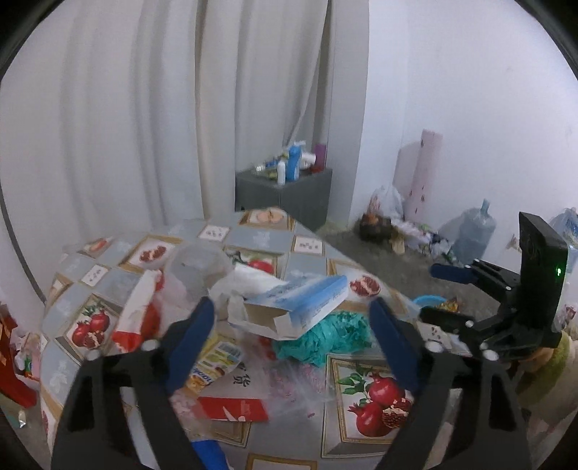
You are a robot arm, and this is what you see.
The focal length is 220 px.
Measure the red card at (235, 409) to the red-and-white wrapper at (137, 318), straight line. (Unit: centimetres) 13.3
the point at (189, 332) or the red card at (235, 409) nearer to camera point at (189, 332)
What's the distance to the crumpled teal wad at (325, 336) from the camera position? (Unit: centimetres) 24.3
Compute the depth of the red-and-white wrapper at (137, 318) in camera coordinates. (Unit: centimetres) 16.2
How far away from the viewer does the grey box at (285, 192) sit? (Unit: centimetres) 100.6
Give the 3D distance separating the point at (448, 124) and the grey box at (285, 192). (Unit: centimetres) 125.8
